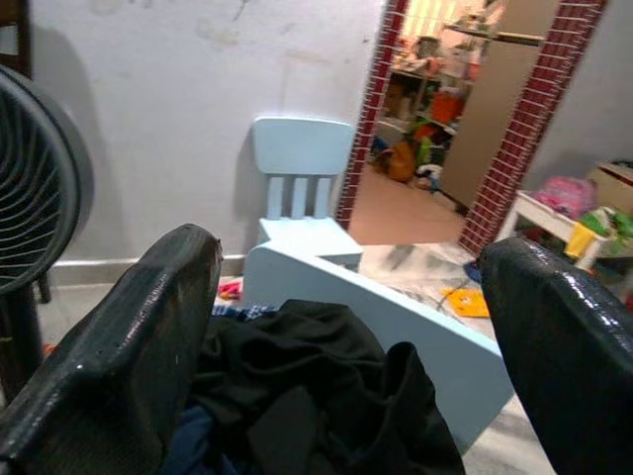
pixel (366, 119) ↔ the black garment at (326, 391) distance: 1235 mm
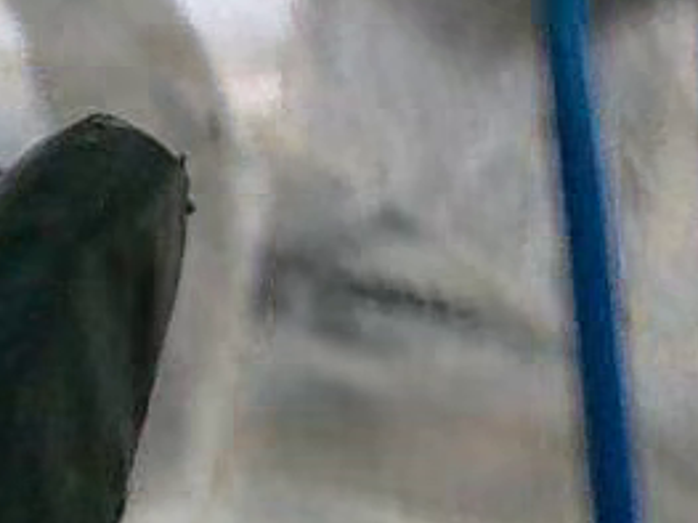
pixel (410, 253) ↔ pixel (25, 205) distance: 721 mm
